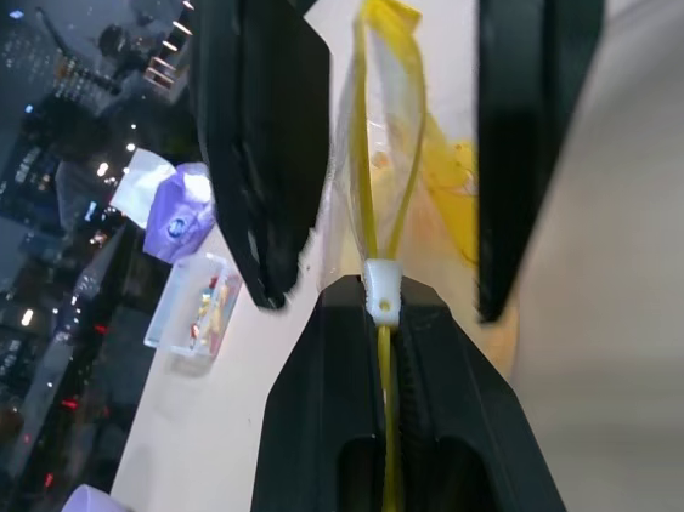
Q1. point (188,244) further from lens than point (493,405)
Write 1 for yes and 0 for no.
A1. 1

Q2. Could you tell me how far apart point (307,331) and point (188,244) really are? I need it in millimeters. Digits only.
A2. 464

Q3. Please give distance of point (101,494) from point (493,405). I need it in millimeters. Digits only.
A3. 455

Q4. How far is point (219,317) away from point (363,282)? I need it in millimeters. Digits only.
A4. 385

